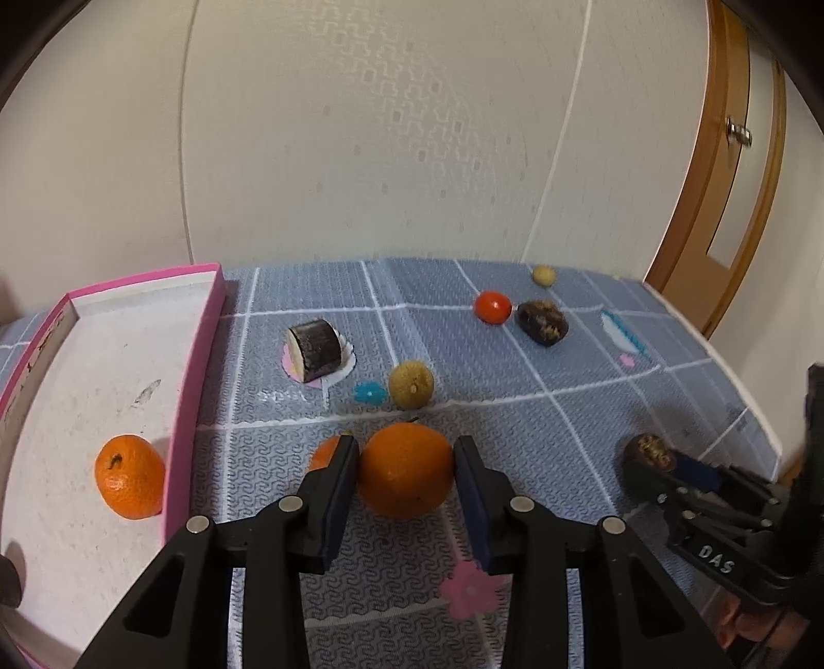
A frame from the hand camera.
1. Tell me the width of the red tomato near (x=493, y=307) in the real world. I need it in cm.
3.2
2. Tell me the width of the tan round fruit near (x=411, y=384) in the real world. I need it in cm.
2.6
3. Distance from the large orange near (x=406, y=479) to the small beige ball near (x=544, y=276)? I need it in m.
0.303
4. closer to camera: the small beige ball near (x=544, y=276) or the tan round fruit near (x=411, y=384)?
tan round fruit
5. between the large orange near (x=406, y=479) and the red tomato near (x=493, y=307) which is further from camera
red tomato
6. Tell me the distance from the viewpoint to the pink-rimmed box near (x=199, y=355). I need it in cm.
16.0
